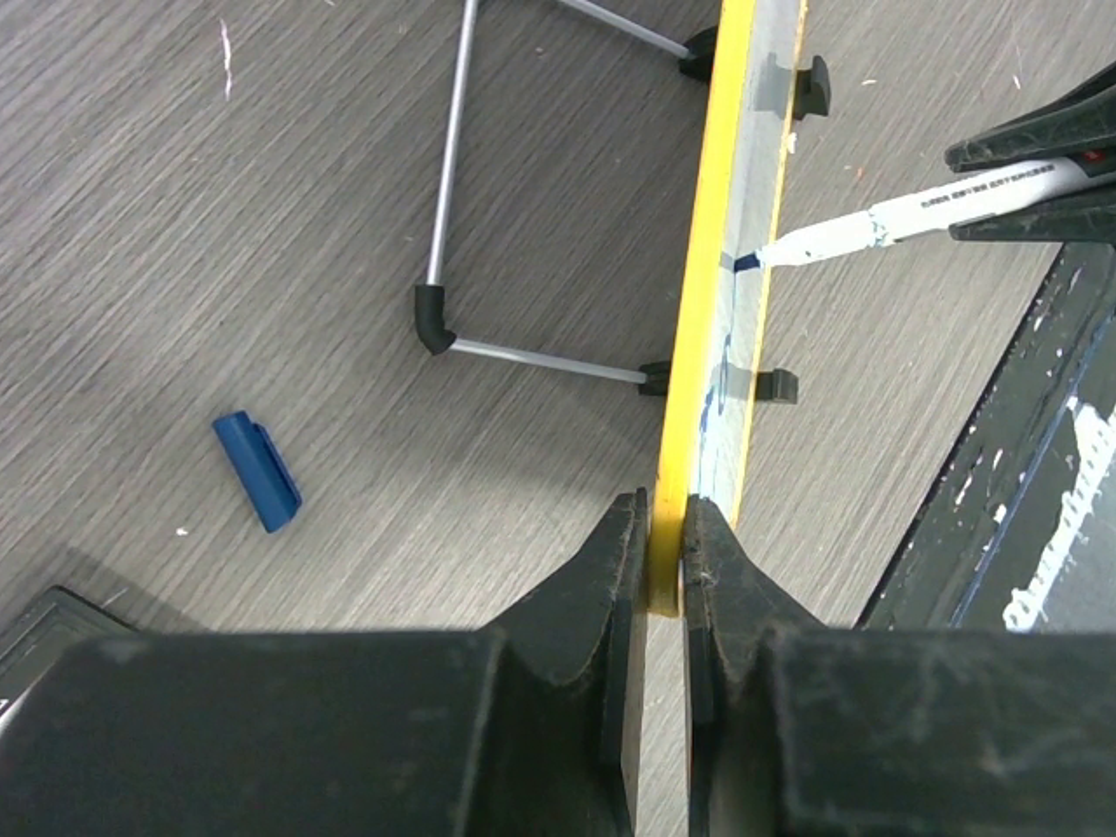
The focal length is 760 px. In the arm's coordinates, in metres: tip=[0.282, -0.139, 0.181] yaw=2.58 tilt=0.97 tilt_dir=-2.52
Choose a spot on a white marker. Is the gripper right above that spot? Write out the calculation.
White marker: pixel (1003, 190)
Going straight down, the gripper lands at: (461, 468)
Offset right in the image: about 0.080 m
Offset up in the image: about 0.070 m
Image right, in the arm's axes = (cos(yaw), sin(yaw)) = (cos(2.58), sin(2.58)) = (-0.846, 0.533)
Image up, in the arm's axes = (-sin(yaw), cos(yaw)) = (-0.533, -0.846)
Move = offset right * image right + offset up * image up = 0.080 * (-0.846, 0.533) + 0.070 * (-0.533, -0.846) = (-0.105, -0.017) m
Target = tip + move = (0.282, -0.139) + (-0.105, -0.017) = (0.177, -0.156) m
Distance to move = sqrt((-0.105)^2 + (-0.017)^2) = 0.106 m
Lined up (within 0.02 m)? 0.106 >= 0.02, so no
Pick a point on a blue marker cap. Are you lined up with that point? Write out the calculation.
Blue marker cap: pixel (244, 436)
Going straight down, the gripper lands at: (461, 468)
Offset right in the image: about -0.075 m
Offset up in the image: about 0.013 m
Image right, in the arm's axes = (cos(yaw), sin(yaw)) = (cos(2.58), sin(2.58)) = (-0.846, 0.533)
Image up, in the arm's axes = (-sin(yaw), cos(yaw)) = (-0.533, -0.846)
Move = offset right * image right + offset up * image up = -0.075 * (-0.846, 0.533) + 0.013 * (-0.533, -0.846) = (0.057, -0.051) m
Target = tip + move = (0.282, -0.139) + (0.057, -0.051) = (0.339, -0.190) m
Distance to move = sqrt(0.057^2 + (-0.051)^2) = 0.076 m
Lined up (within 0.02 m)? 0.076 >= 0.02, so no
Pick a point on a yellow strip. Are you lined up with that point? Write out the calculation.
Yellow strip: pixel (726, 82)
Going straight down, the gripper lands at: (461, 468)
Offset right in the image: about 0.003 m
Offset up in the image: about 0.078 m
Image right, in the arm's axes = (cos(yaw), sin(yaw)) = (cos(2.58), sin(2.58)) = (-0.846, 0.533)
Image up, in the arm's axes = (-sin(yaw), cos(yaw)) = (-0.533, -0.846)
Move = offset right * image right + offset up * image up = 0.003 * (-0.846, 0.533) + 0.078 * (-0.533, -0.846) = (-0.044, -0.064) m
Target = tip + move = (0.282, -0.139) + (-0.044, -0.064) = (0.238, -0.203) m
Distance to move = sqrt((-0.044)^2 + (-0.064)^2) = 0.078 m
Lined up (within 0.02 m)? 0.078 >= 0.02, so no
